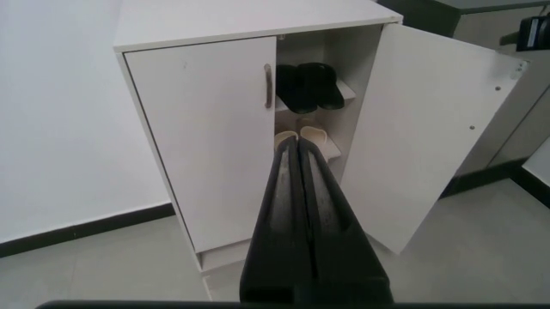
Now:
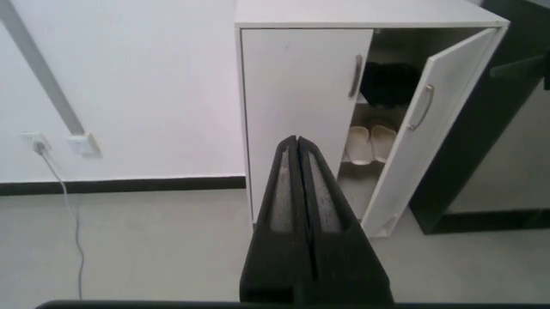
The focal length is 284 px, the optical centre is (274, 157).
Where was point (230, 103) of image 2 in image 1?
hidden
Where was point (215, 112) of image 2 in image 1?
[129, 140]
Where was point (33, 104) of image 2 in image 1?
out of view
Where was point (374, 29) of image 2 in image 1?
[277, 36]
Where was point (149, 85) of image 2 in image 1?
[37, 122]
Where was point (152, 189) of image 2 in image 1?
[72, 237]
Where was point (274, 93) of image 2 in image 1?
[182, 118]
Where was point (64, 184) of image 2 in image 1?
out of view
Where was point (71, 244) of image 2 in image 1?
out of view
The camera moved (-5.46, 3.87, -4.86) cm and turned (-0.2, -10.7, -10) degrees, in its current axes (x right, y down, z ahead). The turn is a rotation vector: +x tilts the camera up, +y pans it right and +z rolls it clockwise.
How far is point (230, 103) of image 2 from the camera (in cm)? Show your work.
Match in image 1: hidden, so can't triangulate
Estimated depth ≈ 93.6 cm
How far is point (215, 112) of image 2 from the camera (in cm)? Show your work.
Match in image 1: (129, 140)
Lens distortion: small
With the camera's turn undone = (129, 140) rotated by (0.2, 10.7, 10) degrees = (195, 121)
Disparity in x = 195 − 215 = -20 px
Pixels from centre = 195 − 274 = -79 px
Depth = (focal length × move right − pixels from centre × move ahead) ÷ disparity = (284 × (-5.46) − (-79) × (-4.86)) ÷ (-20) = (-1550.64 − 383.94) ÷ (-20) = -1934.58 ÷ (-20) = 96.7 cm
